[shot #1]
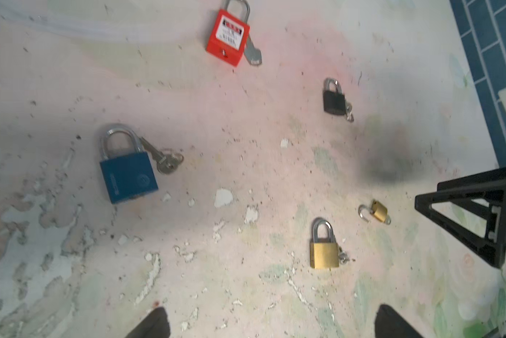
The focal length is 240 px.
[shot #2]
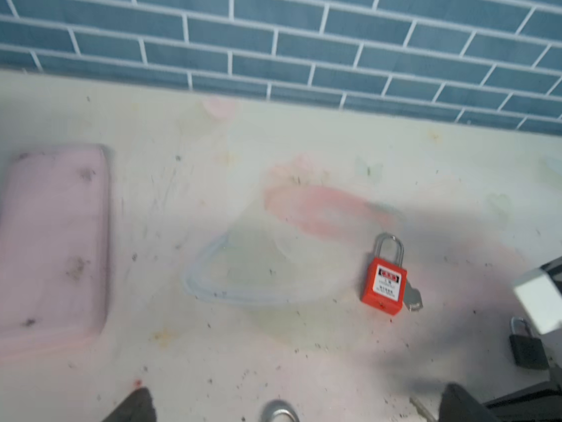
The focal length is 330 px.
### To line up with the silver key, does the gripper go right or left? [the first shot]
Left

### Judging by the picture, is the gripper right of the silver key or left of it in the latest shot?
Left

